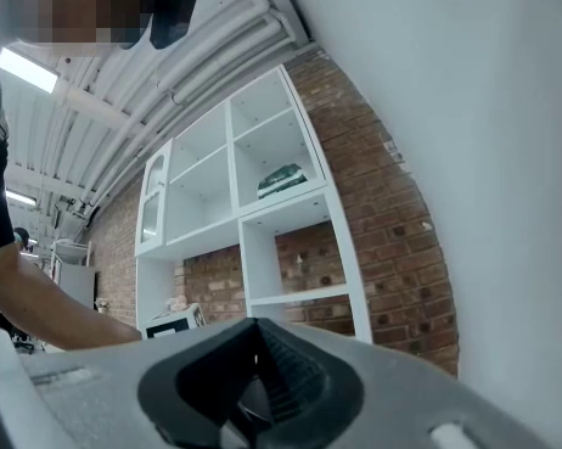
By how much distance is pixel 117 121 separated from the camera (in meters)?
1.400

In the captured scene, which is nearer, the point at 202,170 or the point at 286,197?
the point at 286,197

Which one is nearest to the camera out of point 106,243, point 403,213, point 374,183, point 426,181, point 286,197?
point 286,197

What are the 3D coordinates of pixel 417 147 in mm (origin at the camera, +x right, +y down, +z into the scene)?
(485, -263, 550)

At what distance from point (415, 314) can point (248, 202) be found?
73.4 centimetres

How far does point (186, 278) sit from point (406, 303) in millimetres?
1172

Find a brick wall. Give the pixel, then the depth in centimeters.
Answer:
(293, 267), 79.6 centimeters

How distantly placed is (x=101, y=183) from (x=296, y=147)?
2.794m

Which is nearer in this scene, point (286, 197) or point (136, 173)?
point (286, 197)

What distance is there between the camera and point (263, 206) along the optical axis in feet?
1.789

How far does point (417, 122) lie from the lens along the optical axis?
0.477 meters

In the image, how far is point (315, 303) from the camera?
2.366 feet

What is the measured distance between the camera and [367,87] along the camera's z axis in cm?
73.9

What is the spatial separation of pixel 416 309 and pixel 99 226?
400.3 cm

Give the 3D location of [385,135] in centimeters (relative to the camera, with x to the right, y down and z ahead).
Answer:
(49.6, -41.1, 76.9)

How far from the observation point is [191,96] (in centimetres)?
127.6

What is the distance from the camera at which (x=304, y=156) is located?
32.33 inches

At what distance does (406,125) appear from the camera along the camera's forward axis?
0.561 metres
